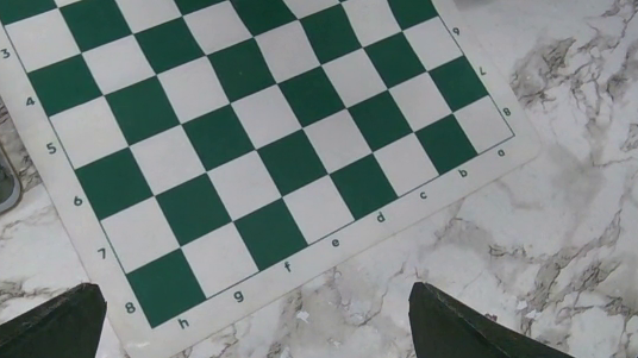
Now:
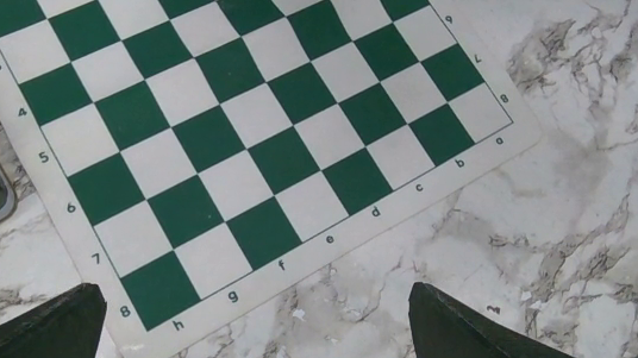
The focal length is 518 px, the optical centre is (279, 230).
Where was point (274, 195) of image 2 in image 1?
[282, 197]
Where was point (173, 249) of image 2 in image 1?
[180, 246]
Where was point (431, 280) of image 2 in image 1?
[432, 284]
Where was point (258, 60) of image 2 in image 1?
[270, 61]
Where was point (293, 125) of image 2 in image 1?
[302, 128]
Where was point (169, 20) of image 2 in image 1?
[182, 16]
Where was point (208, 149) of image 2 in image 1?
[218, 148]
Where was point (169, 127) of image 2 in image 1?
[179, 124]
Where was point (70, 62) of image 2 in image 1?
[81, 53]
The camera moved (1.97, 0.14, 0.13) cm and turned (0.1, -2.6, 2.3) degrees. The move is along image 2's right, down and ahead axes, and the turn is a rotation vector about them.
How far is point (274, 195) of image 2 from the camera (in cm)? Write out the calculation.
Match in image 1: (282, 197)
Lens distortion: small
Without the rotation = (282, 197) rotated by (-0.1, 2.6, -2.3) degrees = (304, 197)
Shift in x = 304 - 274 = 30 px
Pixels from centre = 304 - 279 = 25 px
Depth = (focal length * move right - pixels from centre * move ahead) / shift = (518 * 1.97 - 25 * 0.13) / 30 = (1020.46 - 3.25) / 30 = 1017.21 / 30 = 33.9 cm
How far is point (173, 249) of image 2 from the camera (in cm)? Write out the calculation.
Match in image 1: (180, 246)
Lens distortion: small
Without the rotation = (180, 246) rotated by (-0.1, 2.6, -2.3) degrees = (205, 250)
Shift in x = 205 - 173 = 32 px
Pixels from centre = 205 - 279 = -74 px
Depth = (focal length * move right - pixels from centre * move ahead) / shift = (518 * 1.97 - (-74) * 0.13) / 32 = (1020.46 - (-9.62)) / 32 = 1030.08 / 32 = 32.2 cm
